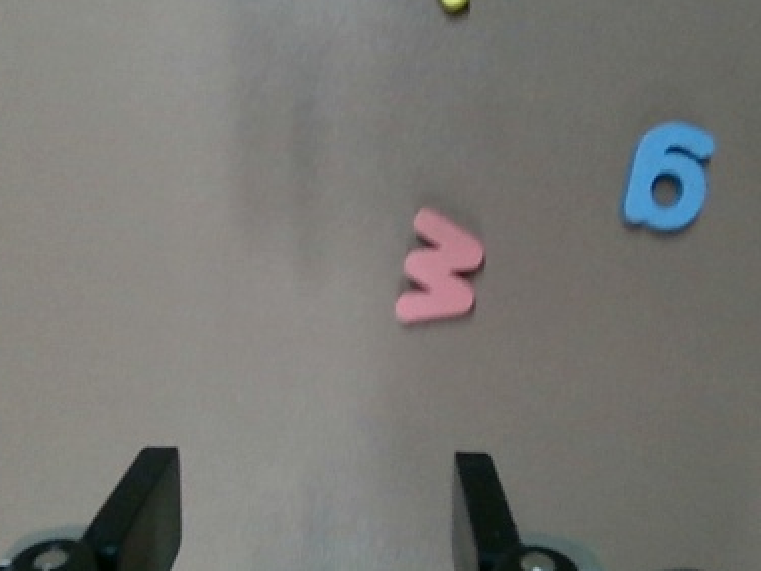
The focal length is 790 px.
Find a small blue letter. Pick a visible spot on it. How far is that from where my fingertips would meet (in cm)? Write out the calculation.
Where the fingertips would meet: at (314, 511), depth ≈ 16.4 cm
Small blue letter: at (673, 152), depth ≈ 24.8 cm
Ahead = object depth - fingertip depth = 24.8 - 16.4 = 8.4 cm
Right of the fingertips ≈ 10.9 cm
Down from the fingertips ≈ -8.3 cm
Total distance = √(ahead² + right² + down²) = √(8.4² + 10.9² + (-8.3)²) = 16.1 cm
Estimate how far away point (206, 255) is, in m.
0.264
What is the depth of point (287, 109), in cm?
26.2
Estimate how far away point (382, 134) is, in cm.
25.9
